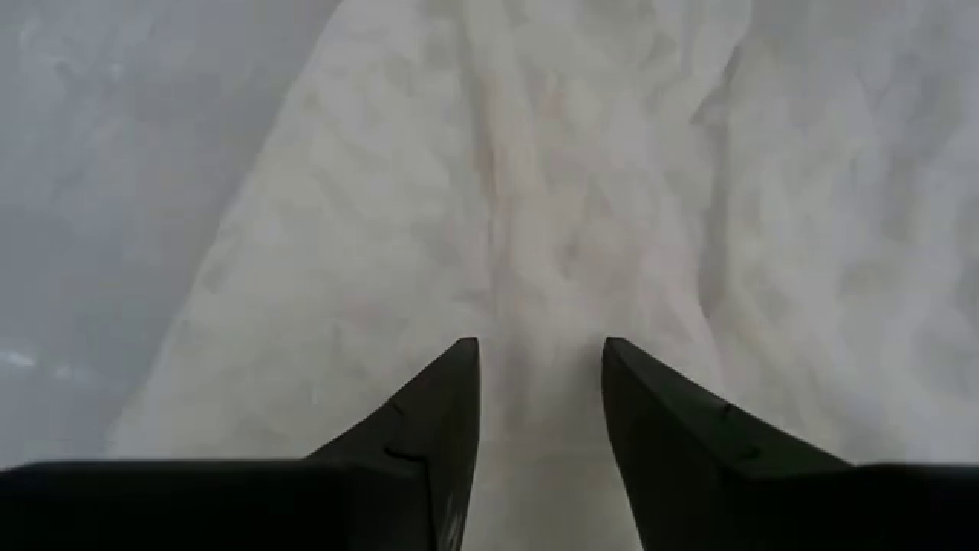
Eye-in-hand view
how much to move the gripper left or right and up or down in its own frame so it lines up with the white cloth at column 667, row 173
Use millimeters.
It's 43 millimeters to the right and 33 millimeters up.
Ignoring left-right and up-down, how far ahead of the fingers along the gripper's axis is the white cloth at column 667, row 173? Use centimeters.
5.5 centimeters along the approach axis.
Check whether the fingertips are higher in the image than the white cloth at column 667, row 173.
No.
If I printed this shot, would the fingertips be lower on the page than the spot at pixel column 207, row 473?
No.
